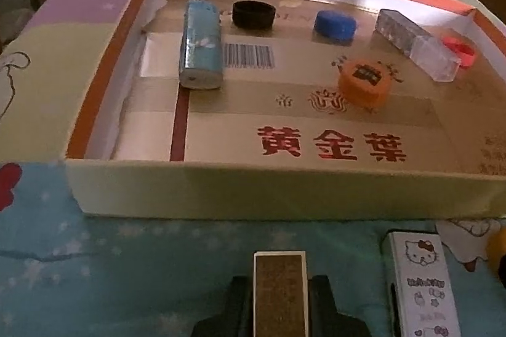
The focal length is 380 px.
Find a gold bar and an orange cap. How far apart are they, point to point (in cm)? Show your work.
Gold bar: at (281, 313), depth ≈ 10.5 cm
Orange cap: at (366, 80), depth ≈ 20.2 cm
Offset across the image ≈ 10.8 cm
Depth offset = 20.2 − 10.5 = 9.7 cm
Straight-line distance = √(offset across the image² + depth offset²) = √(10.8² + 9.7²) = 14.5 cm
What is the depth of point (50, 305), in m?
0.109
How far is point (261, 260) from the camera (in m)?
0.118
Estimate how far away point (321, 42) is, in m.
0.244
